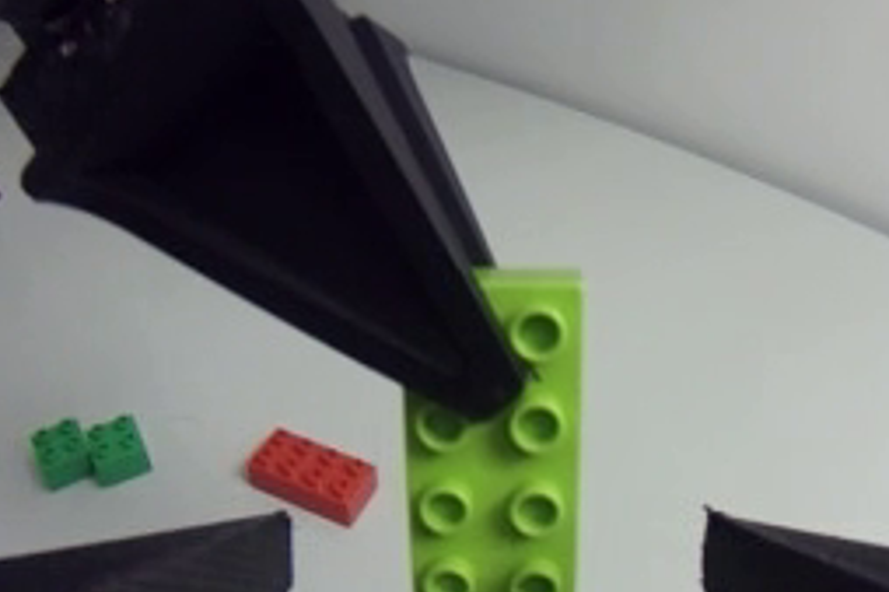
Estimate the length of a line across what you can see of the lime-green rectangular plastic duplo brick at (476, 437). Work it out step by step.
Actual span ≈ 3.0 cm
Edge pixels: (406, 435), (581, 440)
Span in pixels = √((581 − 406)² + (440 − 435)²) = 175 px
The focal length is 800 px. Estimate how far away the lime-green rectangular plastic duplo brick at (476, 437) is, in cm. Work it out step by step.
Distance = focal length × actual span / span in pixels = 800 × 3.0 / 175 = 13.7 cm
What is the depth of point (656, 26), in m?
0.76
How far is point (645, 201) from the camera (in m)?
0.70
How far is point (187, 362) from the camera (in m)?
0.49
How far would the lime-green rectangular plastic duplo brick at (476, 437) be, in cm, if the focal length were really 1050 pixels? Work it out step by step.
Distance = focal length × actual span / span in pixels = 1050 × 3.0 / 175 = 18.0 cm
